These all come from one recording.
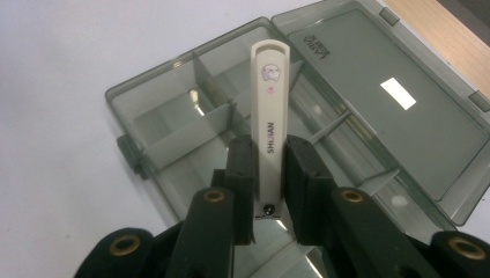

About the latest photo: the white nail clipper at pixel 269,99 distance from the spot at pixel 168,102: 14 cm.
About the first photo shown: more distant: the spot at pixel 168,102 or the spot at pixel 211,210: The spot at pixel 168,102.
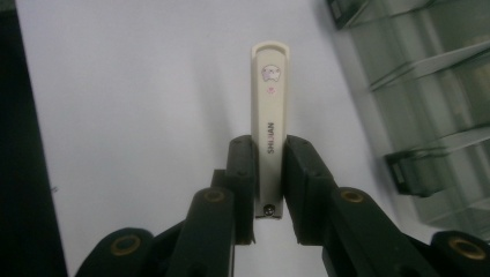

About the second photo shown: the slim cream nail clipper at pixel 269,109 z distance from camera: 8 cm.
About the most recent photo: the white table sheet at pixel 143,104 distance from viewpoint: 16 cm.
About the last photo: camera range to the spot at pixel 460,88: 18 cm.
